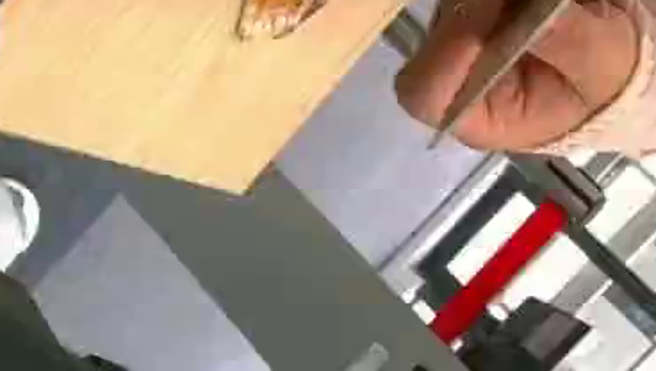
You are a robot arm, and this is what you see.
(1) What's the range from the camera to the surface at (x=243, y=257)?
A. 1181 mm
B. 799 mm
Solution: A
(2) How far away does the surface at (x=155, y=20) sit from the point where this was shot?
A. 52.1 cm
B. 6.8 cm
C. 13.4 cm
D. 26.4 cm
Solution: A
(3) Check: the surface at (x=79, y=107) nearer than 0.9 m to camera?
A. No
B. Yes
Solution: B
